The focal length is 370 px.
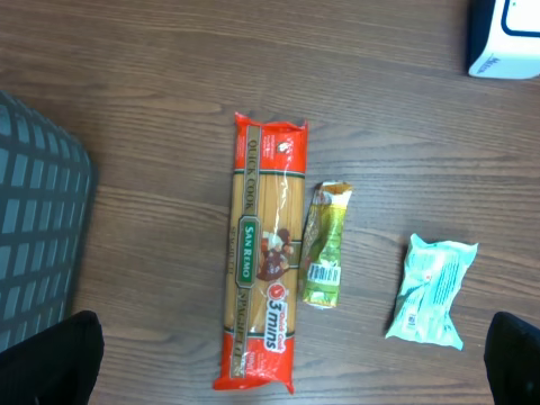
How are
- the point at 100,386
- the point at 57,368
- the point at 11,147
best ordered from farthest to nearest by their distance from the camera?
the point at 100,386 → the point at 11,147 → the point at 57,368

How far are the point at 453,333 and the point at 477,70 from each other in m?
0.312

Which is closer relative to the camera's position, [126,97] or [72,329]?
[72,329]

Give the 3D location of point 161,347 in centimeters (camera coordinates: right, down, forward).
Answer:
(-12.9, 17.2, 44.0)

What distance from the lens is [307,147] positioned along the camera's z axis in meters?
0.445

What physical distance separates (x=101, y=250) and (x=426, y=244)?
38.5cm

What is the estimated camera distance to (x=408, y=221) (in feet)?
1.434

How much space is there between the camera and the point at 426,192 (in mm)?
438

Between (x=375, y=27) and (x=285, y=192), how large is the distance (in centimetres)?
24.2

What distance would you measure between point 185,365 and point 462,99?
47.0 centimetres

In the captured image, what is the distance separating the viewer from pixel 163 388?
17.23 inches

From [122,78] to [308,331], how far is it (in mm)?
384

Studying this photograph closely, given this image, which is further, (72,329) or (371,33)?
(371,33)

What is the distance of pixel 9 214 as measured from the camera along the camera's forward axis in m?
0.295

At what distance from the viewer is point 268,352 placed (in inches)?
15.51

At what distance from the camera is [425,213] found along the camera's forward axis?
437 millimetres

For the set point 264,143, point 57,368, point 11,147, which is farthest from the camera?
point 264,143

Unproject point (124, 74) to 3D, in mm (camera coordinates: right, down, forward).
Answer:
(-179, -157, 458)

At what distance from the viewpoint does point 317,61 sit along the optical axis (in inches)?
17.75

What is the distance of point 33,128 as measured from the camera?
1.023 ft

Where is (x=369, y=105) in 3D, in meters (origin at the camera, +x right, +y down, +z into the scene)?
(0.124, -0.120, 0.446)

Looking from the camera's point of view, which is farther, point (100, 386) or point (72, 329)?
point (100, 386)

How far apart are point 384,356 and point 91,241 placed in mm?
378
